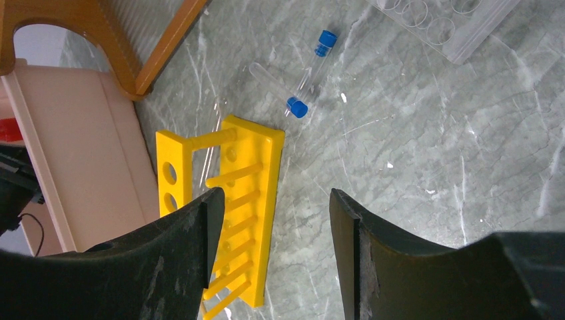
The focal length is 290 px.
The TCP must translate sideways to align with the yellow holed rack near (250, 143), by 34 millimeters left.
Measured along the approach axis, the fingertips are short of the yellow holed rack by 124 millimeters.
